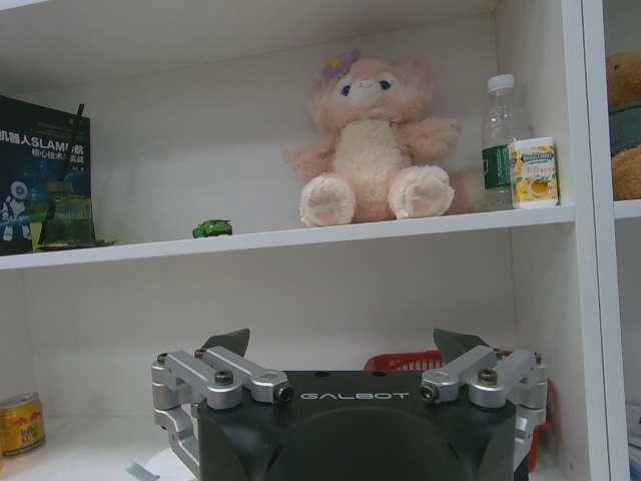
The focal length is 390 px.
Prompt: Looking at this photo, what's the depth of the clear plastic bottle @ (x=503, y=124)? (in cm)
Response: About 51.0 centimetres from the camera.

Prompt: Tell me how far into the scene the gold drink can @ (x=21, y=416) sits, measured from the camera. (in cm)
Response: About 67.2 centimetres from the camera.

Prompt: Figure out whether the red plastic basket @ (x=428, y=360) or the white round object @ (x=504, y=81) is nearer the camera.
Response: The white round object, I think.

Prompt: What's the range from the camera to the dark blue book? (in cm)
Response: Looks like 67.7 centimetres.

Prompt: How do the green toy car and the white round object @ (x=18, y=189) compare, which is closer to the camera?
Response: The green toy car is nearer the lens.

